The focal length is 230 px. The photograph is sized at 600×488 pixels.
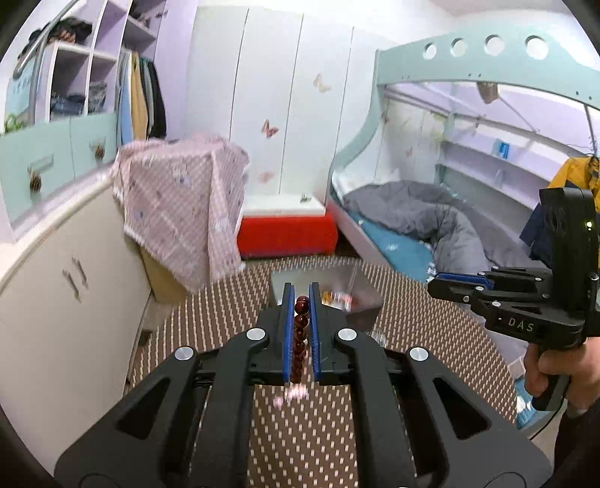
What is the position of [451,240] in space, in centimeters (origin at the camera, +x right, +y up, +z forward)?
(68.9, -3.7, 90.4)

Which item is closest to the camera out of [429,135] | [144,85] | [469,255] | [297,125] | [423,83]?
[469,255]

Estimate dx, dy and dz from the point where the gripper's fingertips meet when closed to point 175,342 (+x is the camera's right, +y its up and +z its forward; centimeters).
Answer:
(-17.5, -11.7, 13.0)

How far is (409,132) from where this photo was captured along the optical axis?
5.699ft

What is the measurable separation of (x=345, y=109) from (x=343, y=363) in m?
1.808

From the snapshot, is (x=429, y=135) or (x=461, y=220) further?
(x=429, y=135)

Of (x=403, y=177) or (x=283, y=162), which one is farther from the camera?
(x=403, y=177)

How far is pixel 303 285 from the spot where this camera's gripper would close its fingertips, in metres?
0.223

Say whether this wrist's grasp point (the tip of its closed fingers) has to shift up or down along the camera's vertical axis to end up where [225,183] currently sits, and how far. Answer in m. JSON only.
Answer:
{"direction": "up", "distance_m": 0.268}

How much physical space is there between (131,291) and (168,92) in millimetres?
1227

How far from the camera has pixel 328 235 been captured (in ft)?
5.326

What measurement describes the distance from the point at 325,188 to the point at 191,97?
1243 mm

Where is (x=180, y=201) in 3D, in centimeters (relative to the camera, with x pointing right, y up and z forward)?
(-51.3, 13.3, 88.8)

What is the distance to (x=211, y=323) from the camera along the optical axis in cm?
30.5

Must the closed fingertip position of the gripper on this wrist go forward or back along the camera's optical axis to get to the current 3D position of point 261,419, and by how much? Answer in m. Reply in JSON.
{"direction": "forward", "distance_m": 0.060}

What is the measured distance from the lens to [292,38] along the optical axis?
1213mm

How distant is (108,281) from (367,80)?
2.037m

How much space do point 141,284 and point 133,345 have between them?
332 mm

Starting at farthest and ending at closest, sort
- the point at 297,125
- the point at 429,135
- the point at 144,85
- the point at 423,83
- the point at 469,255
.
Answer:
the point at 429,135 → the point at 297,125 → the point at 423,83 → the point at 144,85 → the point at 469,255

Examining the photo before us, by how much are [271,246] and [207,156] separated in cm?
82.8

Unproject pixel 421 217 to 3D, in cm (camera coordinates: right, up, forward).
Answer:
(67.4, 8.7, 117.7)

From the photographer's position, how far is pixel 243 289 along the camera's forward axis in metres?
0.378

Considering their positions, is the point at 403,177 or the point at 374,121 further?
the point at 403,177

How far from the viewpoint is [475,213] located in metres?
1.200

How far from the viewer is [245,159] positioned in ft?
4.723

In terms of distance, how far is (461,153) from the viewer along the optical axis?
5.375 feet

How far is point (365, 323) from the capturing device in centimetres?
29.6
